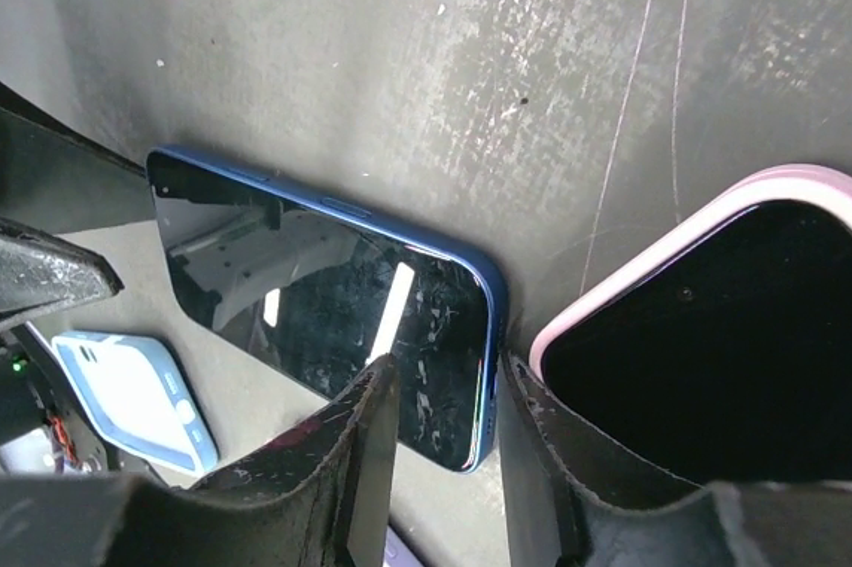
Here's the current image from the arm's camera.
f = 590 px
[request] How far left/right must the TCP travel to sit in line with the phone near 309,280?
(A) 1.7 inches right (B) 1.7 inches left
[reply] B
[request] How deep is the phone near 309,280 relative to the fingertips, in the gripper's pointing direction?
(A) 1.4 inches (B) 0.7 inches
[reply] A
[request] Guess how far the pink case near 825,188 is from the lens.
(A) 0.8 inches (B) 1.7 inches (C) 7.1 inches (D) 3.5 inches
[reply] D
[request] Left or right: which way must the jaws travel to line up with the pink case near 825,188?
(A) right (B) left
[reply] A
